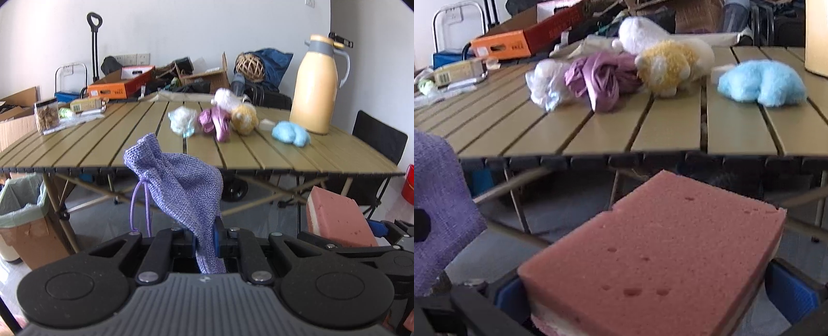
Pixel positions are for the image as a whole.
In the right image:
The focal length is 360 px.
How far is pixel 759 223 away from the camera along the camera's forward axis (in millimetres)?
127

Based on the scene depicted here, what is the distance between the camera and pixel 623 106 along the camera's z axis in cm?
39.2

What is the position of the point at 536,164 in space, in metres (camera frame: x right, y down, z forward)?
(-0.073, -0.003, 0.303)

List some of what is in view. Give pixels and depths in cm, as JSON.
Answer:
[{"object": "pink sponge", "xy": [657, 264], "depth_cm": 10.9}, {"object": "slatted table", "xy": [800, 129], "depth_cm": 28.3}]

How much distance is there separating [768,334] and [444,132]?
67.6 cm

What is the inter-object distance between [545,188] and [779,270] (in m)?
0.972

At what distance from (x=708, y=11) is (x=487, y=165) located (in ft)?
2.486

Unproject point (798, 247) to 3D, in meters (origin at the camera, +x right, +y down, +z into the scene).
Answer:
(0.458, 0.206, 0.835)

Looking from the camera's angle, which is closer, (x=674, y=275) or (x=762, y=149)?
(x=674, y=275)

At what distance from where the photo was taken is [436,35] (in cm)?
144.2

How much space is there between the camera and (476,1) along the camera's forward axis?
4.431 feet

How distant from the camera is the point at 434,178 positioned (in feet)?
0.632

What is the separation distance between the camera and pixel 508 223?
44.79 inches

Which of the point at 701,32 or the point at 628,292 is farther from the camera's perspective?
the point at 701,32

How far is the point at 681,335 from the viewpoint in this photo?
84 millimetres

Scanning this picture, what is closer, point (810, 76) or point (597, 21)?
point (810, 76)

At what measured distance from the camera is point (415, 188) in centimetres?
18.0

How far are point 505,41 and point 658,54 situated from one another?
0.653 m
